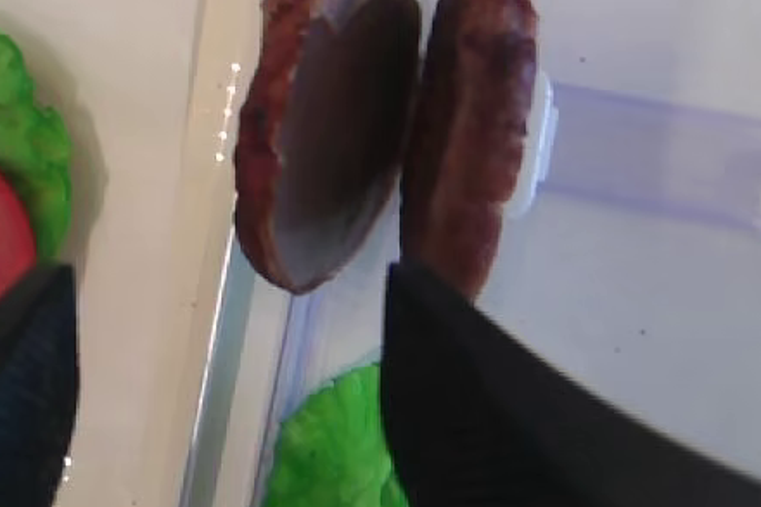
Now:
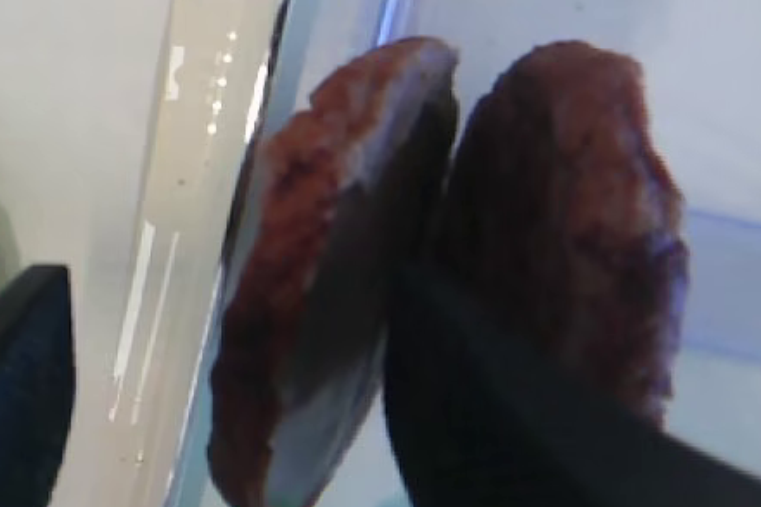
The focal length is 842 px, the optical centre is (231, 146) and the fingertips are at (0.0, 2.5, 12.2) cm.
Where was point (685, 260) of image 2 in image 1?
[534, 50]
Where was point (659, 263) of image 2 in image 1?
[514, 49]
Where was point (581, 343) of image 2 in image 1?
[468, 106]
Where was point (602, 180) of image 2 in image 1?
[483, 6]
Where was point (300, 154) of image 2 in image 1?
out of view
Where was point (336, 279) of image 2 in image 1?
[313, 88]
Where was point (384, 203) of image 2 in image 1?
[352, 50]
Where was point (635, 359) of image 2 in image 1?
[501, 109]
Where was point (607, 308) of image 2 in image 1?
[482, 79]
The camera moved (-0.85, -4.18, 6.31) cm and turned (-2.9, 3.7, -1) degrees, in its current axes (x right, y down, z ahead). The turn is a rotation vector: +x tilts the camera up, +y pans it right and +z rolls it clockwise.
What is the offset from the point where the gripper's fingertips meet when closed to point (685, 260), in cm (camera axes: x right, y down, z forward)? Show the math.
In image 1: (534, 50)
Lens distortion: small
Corrected for the turn = (534, 50) rotated by (2.9, -3.7, 1) degrees = (478, 14)
Parallax in y = 14 − 260 = -246 px
Pixels from centre = 14 − 146 = -132 px
Depth = (focal length × move down − pixels from centre × move ahead) ÷ parallax = (842 × (-4.18) − (-132) × 6.31) ÷ (-246) = (-3519.56 − (-832.92)) ÷ (-246) = -2686.64 ÷ (-246) = 10.9 cm
Right of the camera = (x − centre x) × depth ÷ focal length = (685 − 231) × 10.9 ÷ 842 = 5.9 cm
Down from the camera = (y − centre y) × depth ÷ focal length = (260 − 146) × 10.9 ÷ 842 = 1.5 cm
From the fingertips = (right, down, depth) − fingertips = (5.9, 1.5, 10.9) − (0.0, 2.5, 12.2) = (5.9, -1.0, -1.3) cm
Is that point where the fingertips would close? no
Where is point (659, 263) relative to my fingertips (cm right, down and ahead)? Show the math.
In image 1: (514, 49)
Lens distortion: small
Corrected for the turn = (514, 49) rotated by (2.9, -3.7, 1) degrees = (458, 12)
Parallax in y = 12 − 263 = -251 px
Pixels from centre = 12 − 146 = -134 px
Depth = (focal length × move down − pixels from centre × move ahead) ÷ parallax = (842 × (-4.18) − (-134) × 6.31) ÷ (-251) = (-3519.56 − (-845.54)) ÷ (-251) = -2674.02 ÷ (-251) = 10.7 cm
Right of the camera = (x − centre x) × depth ÷ focal length = (659 − 231) × 10.7 ÷ 842 = 5.4 cm
Down from the camera = (y − centre y) × depth ÷ focal length = (263 − 146) × 10.7 ÷ 842 = 1.5 cm
From the fingertips = (right, down, depth) − fingertips = (5.4, 1.5, 10.7) − (0.0, 2.5, 12.2) = (5.4, -1.0, -1.5) cm
Is that point where the fingertips would close? no
